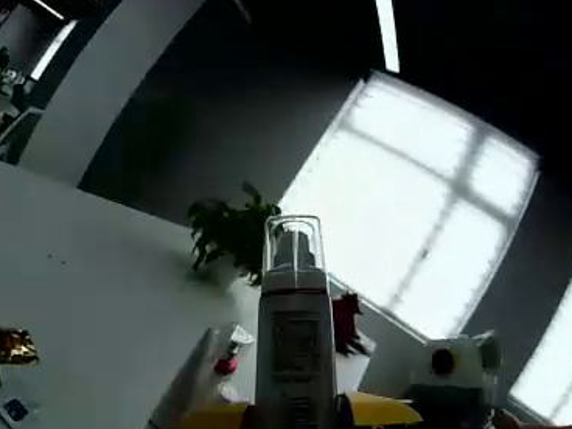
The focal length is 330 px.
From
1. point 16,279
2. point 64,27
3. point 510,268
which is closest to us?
point 16,279

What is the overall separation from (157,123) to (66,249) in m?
2.974

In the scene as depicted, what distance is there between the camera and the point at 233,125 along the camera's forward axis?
3.020m

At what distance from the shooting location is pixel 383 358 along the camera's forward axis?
2132 millimetres

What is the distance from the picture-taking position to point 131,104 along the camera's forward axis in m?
3.270

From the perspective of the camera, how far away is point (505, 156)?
7.469 feet

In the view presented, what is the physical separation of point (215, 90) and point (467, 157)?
8.092 feet

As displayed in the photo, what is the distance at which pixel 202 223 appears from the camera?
3.717 ft

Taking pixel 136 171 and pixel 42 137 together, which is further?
pixel 136 171

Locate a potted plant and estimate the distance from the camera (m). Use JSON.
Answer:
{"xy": [232, 232], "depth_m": 1.075}

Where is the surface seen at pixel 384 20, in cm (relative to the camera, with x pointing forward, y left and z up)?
(189.0, -66.9, 132.9)

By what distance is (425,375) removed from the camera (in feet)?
0.848

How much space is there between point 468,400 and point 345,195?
8.079 feet

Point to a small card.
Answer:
(10, 411)

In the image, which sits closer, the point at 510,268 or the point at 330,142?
the point at 510,268

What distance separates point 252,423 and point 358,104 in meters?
2.982

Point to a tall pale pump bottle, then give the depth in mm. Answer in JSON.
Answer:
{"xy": [294, 372], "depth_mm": 102}

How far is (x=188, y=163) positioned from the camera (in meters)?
3.045

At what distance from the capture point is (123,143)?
3.301 meters

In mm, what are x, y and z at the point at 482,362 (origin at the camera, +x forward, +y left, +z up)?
(227, -173, -124)
